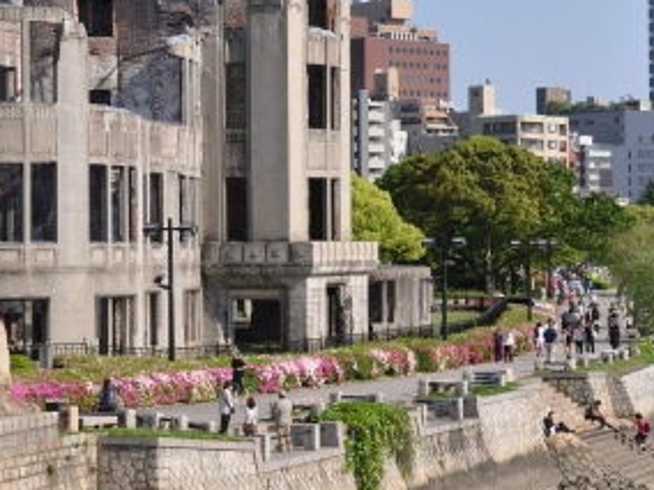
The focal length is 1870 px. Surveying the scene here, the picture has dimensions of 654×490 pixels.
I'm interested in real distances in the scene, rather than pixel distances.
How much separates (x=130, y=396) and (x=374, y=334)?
2457 centimetres

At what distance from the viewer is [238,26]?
2852 inches

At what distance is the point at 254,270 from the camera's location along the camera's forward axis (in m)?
71.5

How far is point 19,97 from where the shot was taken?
6318 centimetres

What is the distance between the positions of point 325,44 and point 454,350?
1374 cm

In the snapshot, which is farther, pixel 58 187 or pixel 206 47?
pixel 206 47

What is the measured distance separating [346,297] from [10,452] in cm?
3984

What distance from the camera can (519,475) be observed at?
182 feet

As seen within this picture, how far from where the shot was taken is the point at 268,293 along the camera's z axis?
71896 mm

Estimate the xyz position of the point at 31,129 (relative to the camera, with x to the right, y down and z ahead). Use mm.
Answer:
(-9469, -3686, 59951)

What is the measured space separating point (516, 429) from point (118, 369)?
12.2 m

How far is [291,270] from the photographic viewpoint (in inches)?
2802

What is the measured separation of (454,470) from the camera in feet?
170

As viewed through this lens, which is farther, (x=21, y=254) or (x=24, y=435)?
(x=21, y=254)

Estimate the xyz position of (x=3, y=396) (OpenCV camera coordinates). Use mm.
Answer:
(-6243, 2931, 36266)

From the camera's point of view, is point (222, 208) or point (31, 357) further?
point (222, 208)

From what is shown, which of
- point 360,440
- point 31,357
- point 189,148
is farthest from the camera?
point 189,148

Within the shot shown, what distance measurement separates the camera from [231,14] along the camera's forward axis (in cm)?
7250

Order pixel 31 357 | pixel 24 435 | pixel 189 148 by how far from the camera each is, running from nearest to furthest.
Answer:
pixel 24 435 → pixel 31 357 → pixel 189 148

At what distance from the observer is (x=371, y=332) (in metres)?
75.4

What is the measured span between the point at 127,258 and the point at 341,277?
488 inches

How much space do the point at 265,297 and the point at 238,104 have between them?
7.56 meters

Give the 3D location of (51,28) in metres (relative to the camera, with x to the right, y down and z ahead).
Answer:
(-9.55, -7.51, 64.90)
